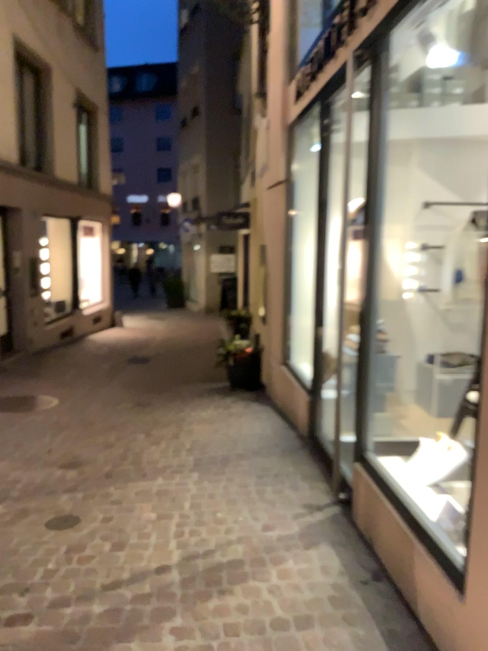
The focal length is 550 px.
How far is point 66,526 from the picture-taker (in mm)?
2867

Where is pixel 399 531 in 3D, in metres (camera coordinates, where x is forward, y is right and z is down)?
(2.31, 0.66, 0.90)

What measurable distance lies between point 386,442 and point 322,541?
1.60 meters

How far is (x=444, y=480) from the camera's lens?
9.08ft

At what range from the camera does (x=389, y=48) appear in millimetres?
2568

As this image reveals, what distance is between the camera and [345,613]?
7.00 ft

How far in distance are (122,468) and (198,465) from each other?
1.69ft

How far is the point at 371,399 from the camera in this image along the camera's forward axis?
9.94 ft

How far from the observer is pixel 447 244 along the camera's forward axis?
4.73 metres

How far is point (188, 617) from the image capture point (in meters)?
2.12

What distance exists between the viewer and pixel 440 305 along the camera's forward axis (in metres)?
4.82

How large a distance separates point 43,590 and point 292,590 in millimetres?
1052

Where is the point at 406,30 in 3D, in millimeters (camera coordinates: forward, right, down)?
(2502, 751, -1320)

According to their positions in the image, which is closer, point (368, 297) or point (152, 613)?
point (152, 613)

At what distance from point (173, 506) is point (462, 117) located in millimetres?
3696

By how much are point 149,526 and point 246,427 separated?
5.85 ft

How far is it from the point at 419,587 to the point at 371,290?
54.5 inches

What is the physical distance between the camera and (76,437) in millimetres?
4406

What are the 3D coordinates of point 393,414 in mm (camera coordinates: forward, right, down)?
(4824, 1336, 850)
